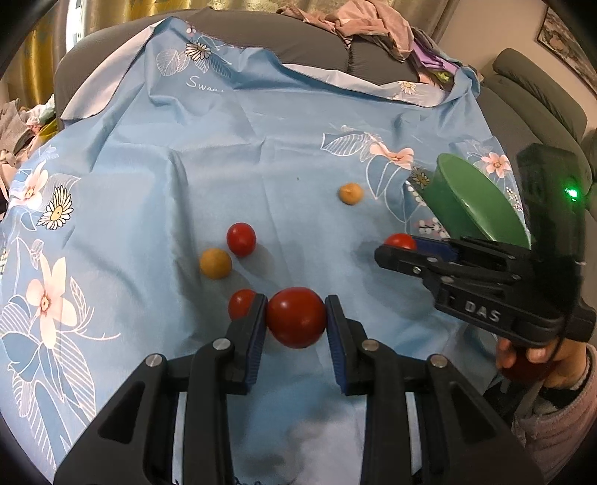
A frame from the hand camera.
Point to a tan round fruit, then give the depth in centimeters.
[215, 263], 16.5 centimeters

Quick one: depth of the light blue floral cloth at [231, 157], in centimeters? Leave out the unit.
24.0

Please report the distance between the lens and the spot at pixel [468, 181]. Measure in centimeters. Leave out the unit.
31.4

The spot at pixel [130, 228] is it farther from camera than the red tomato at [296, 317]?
Yes

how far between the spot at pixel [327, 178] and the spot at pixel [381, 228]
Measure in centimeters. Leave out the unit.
9.2

